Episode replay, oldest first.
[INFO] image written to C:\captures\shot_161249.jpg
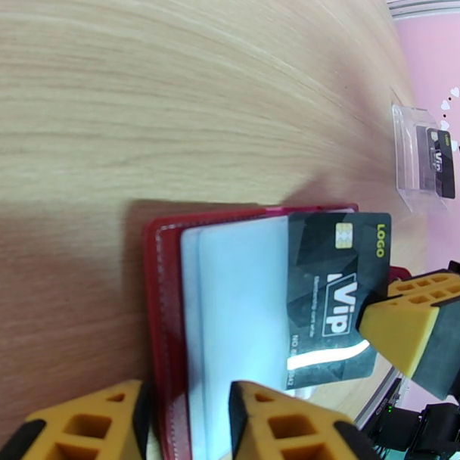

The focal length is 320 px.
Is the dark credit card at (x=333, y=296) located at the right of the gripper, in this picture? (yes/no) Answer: yes
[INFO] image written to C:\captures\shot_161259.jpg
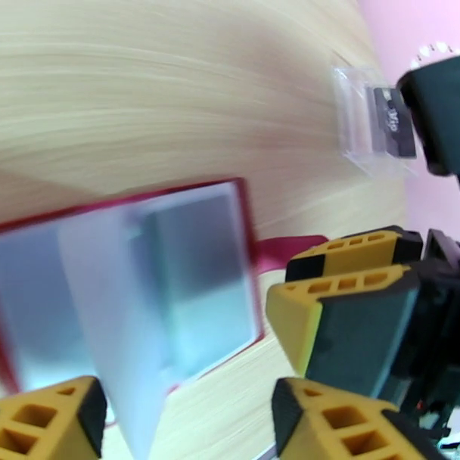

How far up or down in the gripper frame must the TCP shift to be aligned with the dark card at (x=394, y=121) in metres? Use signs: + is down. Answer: -0.073
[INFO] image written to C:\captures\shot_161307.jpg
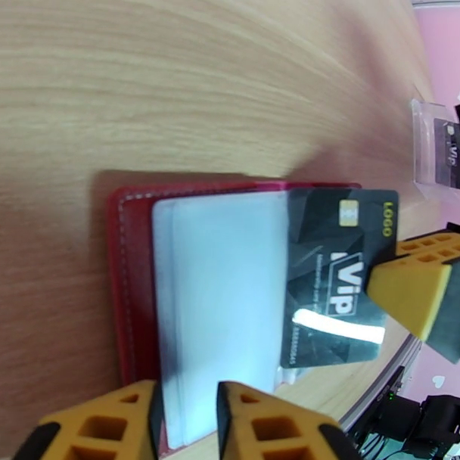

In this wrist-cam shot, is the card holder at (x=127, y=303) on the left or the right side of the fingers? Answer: left
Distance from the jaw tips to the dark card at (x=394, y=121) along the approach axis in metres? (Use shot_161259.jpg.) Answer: 0.243
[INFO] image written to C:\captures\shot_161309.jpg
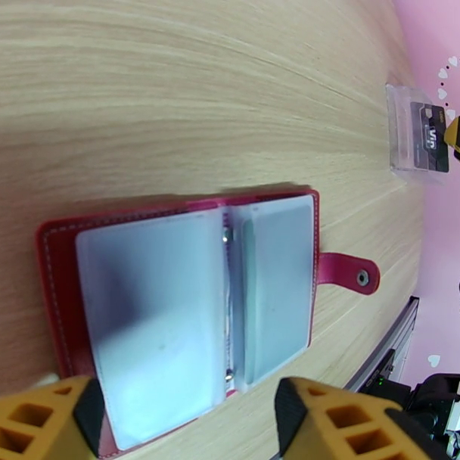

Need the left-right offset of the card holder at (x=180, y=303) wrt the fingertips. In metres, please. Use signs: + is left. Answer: 0.003
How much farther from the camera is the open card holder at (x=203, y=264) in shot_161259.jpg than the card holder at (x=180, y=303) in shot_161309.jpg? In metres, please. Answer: 0.043
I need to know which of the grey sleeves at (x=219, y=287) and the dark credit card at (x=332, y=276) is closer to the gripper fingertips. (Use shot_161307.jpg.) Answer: grey sleeves
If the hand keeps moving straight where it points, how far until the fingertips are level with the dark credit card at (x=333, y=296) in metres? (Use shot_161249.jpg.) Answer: 0.043
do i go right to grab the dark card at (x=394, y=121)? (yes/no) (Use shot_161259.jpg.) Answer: yes
